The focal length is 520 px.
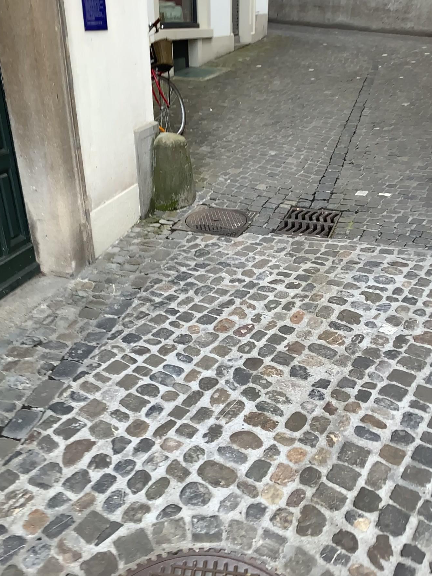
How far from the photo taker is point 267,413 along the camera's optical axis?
6.73 feet

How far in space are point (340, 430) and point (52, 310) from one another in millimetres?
1672

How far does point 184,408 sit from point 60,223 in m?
1.52

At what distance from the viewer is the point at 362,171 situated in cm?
458

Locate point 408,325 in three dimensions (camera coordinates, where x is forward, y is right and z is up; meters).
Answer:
(2.55, 0.95, -0.18)

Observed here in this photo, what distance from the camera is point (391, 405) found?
206 centimetres

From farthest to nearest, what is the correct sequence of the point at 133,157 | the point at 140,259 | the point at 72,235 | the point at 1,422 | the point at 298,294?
the point at 133,157
the point at 140,259
the point at 72,235
the point at 298,294
the point at 1,422

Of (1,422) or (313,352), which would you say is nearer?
(1,422)

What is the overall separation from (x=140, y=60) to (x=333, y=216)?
1.75 m

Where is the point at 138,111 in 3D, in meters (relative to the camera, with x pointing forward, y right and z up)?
(3.56, -0.54, 1.22)

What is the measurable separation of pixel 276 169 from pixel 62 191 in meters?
2.33

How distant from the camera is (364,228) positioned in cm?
367

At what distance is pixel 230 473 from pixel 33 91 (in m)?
2.17

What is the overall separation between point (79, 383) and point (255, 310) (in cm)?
99

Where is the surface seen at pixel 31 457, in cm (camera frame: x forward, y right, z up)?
(189, -68, -62)

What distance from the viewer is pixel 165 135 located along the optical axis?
409cm

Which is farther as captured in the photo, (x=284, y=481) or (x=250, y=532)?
(x=284, y=481)

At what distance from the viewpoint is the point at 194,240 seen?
3635 mm

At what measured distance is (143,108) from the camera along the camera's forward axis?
3.58 m

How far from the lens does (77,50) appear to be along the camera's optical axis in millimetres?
2860

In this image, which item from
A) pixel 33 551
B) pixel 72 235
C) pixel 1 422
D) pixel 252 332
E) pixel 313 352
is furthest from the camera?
pixel 72 235

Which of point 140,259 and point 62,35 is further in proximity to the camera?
point 140,259

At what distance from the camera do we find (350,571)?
4.85 feet
